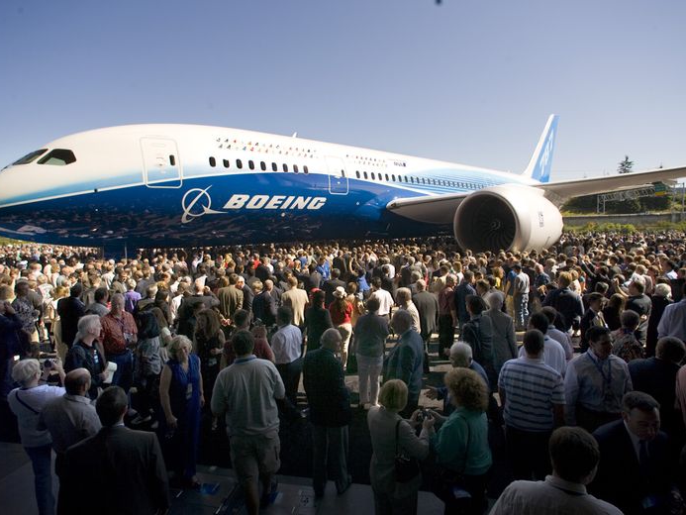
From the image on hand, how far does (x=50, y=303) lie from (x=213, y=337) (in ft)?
16.2

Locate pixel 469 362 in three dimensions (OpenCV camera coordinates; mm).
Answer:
(909, 759, 3274)

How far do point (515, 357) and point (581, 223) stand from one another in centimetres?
5732

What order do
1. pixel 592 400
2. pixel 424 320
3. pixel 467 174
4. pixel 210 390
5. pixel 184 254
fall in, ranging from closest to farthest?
1. pixel 592 400
2. pixel 210 390
3. pixel 424 320
4. pixel 184 254
5. pixel 467 174

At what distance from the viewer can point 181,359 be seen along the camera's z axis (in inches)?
140

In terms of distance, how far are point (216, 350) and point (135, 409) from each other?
4.88ft

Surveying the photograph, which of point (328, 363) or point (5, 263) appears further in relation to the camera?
point (5, 263)

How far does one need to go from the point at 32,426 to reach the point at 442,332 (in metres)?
5.21

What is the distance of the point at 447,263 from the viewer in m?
8.56

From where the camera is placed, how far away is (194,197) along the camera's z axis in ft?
35.6

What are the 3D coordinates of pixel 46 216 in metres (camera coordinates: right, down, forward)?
(-6.17, -0.85, 9.16)

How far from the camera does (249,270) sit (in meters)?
9.28

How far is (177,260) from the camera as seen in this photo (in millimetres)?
11739

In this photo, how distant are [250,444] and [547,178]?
98.8 ft

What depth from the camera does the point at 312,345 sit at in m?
5.45

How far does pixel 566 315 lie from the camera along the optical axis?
583 cm

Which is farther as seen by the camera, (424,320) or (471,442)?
(424,320)

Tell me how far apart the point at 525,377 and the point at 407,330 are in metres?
1.17

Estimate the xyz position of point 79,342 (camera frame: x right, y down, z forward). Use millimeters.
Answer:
(-2356, 757, 3953)

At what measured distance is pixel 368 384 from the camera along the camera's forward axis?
5126mm

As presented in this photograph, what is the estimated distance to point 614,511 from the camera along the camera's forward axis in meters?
1.66

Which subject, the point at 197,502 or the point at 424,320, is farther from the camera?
the point at 424,320

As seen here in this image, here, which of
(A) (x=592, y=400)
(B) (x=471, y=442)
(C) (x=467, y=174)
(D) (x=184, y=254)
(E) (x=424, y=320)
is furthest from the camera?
(C) (x=467, y=174)
